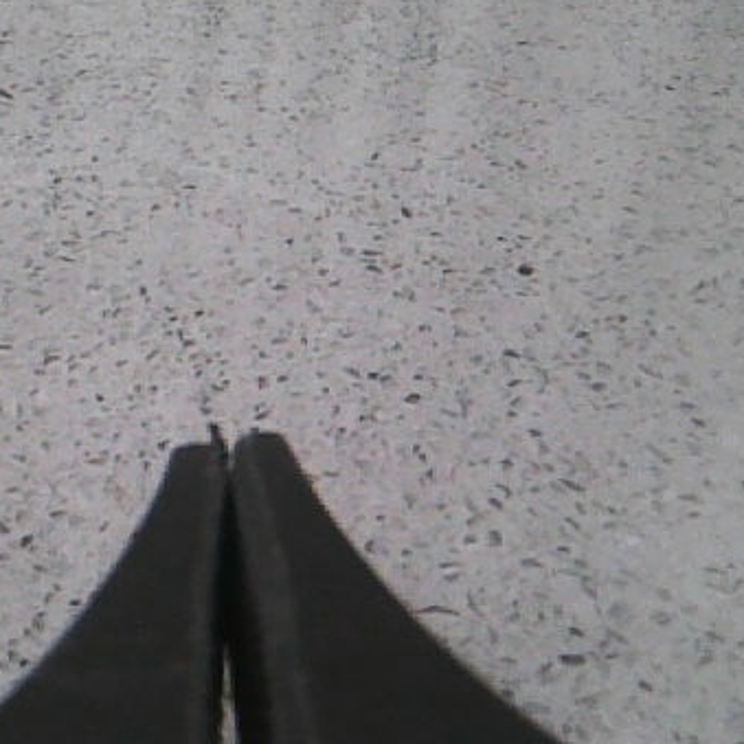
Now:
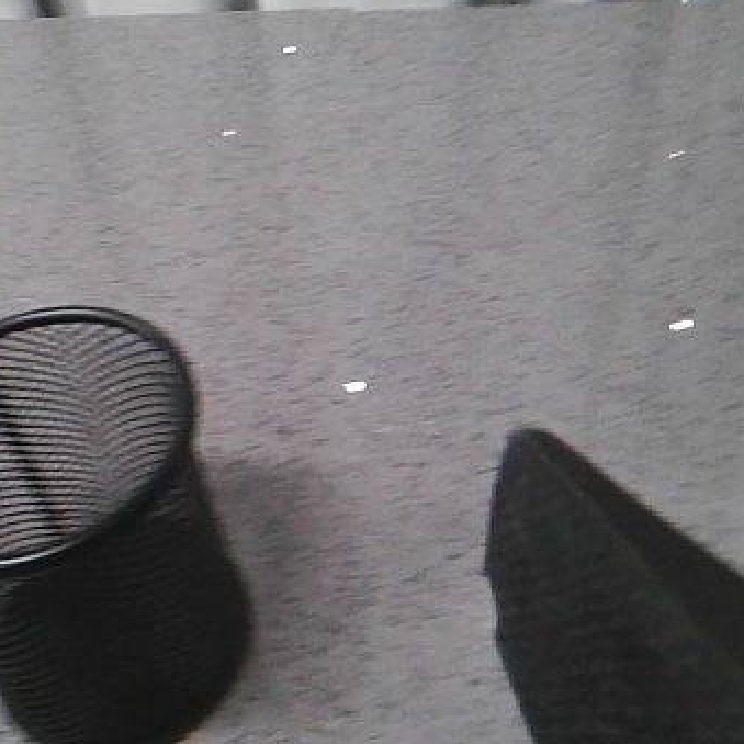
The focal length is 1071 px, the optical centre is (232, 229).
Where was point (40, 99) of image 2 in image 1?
out of view
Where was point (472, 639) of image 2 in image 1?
out of view
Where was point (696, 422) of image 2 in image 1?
[248, 3]
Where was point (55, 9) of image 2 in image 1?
out of view
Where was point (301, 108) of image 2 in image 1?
out of view
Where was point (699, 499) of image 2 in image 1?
[242, 59]
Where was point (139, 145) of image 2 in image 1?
out of view
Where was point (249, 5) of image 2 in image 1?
out of view
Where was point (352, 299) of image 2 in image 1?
out of view
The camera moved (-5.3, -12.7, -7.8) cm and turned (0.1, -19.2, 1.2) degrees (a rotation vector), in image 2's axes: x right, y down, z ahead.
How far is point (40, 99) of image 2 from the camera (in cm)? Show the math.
Match in image 1: out of view, so can't triangulate
Depth ~ 63.1 cm
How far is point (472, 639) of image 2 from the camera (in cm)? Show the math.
Match in image 1: out of view, so can't triangulate
Depth ~ 31.3 cm
